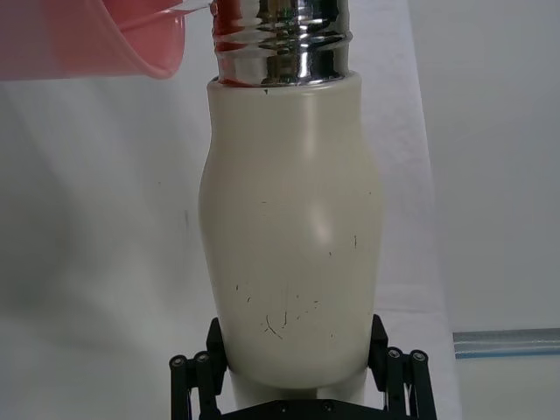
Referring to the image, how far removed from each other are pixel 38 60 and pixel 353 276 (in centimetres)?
11.7

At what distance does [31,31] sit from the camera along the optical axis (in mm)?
85

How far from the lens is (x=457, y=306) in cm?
66.4

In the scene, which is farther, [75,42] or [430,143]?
[430,143]

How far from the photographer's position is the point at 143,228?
25.1cm

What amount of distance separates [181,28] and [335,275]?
4.17 inches

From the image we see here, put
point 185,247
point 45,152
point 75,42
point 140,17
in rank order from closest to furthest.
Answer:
1. point 75,42
2. point 140,17
3. point 45,152
4. point 185,247

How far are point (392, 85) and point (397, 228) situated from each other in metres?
0.229

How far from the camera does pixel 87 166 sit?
0.193 m

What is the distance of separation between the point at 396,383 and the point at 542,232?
2.194 ft

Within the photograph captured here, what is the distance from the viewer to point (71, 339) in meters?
0.169

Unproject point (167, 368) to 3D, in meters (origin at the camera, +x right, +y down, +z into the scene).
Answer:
(-0.090, 0.118, 0.264)

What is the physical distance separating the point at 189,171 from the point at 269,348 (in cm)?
25.6

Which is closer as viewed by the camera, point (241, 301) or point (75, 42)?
point (75, 42)

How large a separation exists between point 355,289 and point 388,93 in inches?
19.46

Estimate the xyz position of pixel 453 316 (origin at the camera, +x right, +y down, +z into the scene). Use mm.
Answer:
(329, 196, 665)

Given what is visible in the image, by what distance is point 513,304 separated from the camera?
65.4 cm

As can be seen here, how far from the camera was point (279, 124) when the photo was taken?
0.097 meters

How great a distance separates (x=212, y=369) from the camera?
14.7 centimetres

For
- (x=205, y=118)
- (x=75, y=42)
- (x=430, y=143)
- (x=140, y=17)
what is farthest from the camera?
(x=430, y=143)

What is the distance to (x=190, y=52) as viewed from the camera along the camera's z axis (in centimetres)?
38.6

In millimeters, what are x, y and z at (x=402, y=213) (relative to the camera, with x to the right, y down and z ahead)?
(179, -3, 520)

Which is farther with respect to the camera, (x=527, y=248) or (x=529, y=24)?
(x=527, y=248)
